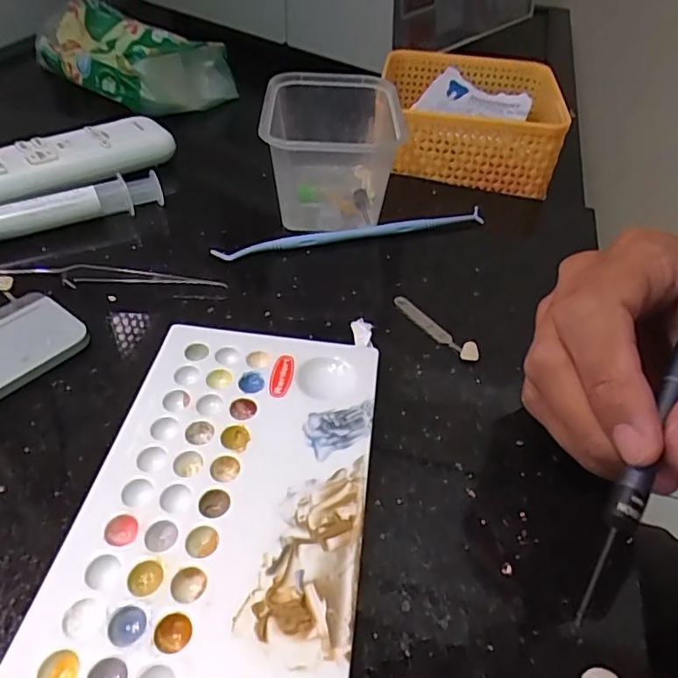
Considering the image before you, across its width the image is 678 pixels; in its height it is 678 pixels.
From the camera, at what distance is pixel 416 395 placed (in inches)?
9.50

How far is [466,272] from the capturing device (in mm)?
309

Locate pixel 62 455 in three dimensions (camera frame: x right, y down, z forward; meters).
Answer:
(-0.105, 0.044, 0.210)

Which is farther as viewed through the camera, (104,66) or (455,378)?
(104,66)

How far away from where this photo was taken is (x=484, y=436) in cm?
22.8

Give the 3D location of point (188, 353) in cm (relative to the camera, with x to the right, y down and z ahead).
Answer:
(-6.5, 0.6, 23.8)

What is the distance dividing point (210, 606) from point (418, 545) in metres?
0.072

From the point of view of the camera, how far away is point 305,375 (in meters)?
0.232

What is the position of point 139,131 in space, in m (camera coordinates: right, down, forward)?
(-0.134, -0.140, 0.373)

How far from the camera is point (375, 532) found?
7.63 inches

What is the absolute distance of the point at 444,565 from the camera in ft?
0.614

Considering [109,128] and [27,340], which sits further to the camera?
[109,128]

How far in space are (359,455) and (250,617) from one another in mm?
66

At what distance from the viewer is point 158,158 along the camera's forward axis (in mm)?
377

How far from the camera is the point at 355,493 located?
193mm

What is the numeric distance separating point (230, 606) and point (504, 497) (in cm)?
10.6

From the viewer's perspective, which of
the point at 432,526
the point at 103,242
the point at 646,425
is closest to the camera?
the point at 646,425

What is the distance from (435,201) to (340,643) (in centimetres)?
28.0

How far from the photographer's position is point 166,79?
465mm

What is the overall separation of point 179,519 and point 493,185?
1.017ft

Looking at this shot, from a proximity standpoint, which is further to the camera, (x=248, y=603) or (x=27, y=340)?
(x=27, y=340)

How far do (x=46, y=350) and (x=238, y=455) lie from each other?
0.107 m

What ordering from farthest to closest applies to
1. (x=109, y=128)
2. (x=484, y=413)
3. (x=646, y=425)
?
1. (x=109, y=128)
2. (x=484, y=413)
3. (x=646, y=425)
